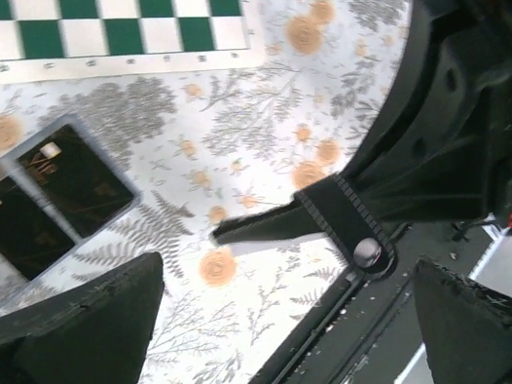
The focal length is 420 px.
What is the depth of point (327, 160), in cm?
50.4
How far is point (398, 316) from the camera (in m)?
0.531
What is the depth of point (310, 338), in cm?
48.8
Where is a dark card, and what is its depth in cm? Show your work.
Pixel: (83, 187)
Endpoints: (45, 140), (110, 218)
Apparent size = √((110 - 45)² + (218 - 140)²) = 102 px
True size ≈ 8.7 cm
Distance = focal length × true size / apparent size = 420 × 8.7 / 102 = 35.8 cm
